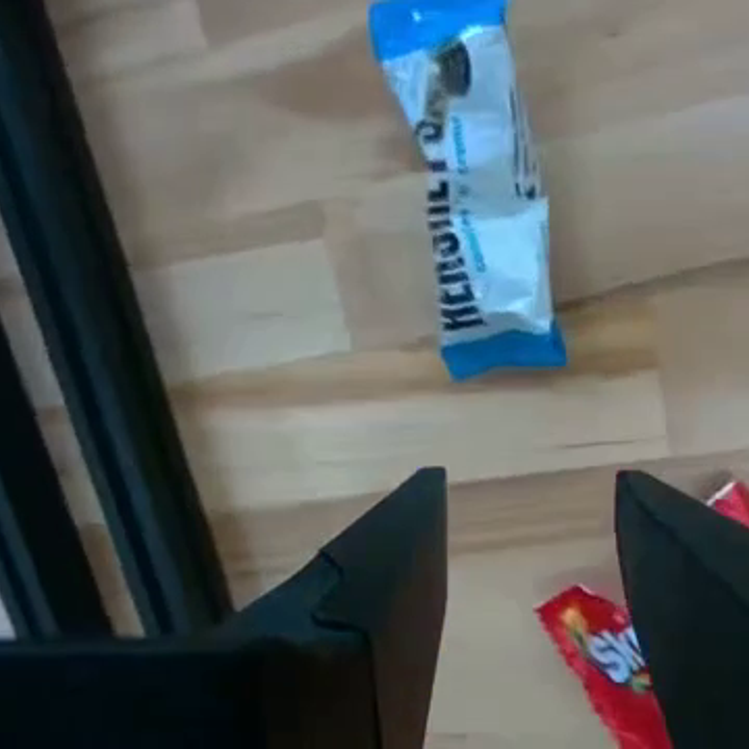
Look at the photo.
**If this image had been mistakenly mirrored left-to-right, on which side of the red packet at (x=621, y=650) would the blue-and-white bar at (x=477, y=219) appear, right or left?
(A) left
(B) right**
(B)

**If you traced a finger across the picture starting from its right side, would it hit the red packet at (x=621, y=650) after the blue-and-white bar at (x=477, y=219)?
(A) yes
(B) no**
(B)

